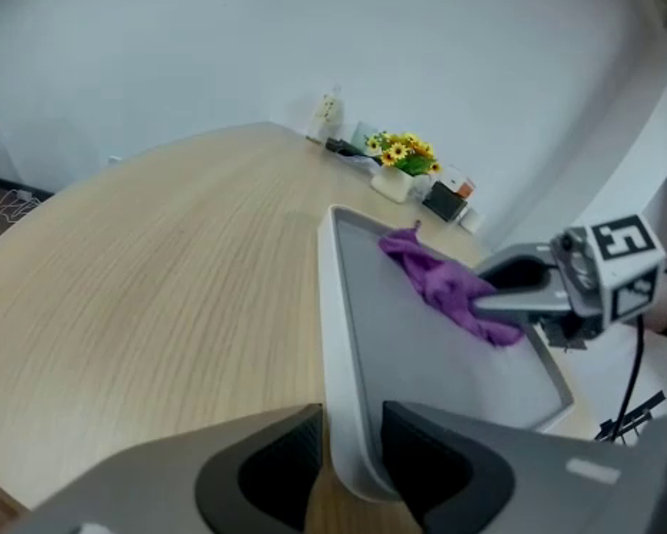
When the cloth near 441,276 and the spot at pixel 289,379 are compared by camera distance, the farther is the cloth near 441,276.
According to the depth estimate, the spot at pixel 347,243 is 230mm from the camera.
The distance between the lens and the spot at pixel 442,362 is 138mm.
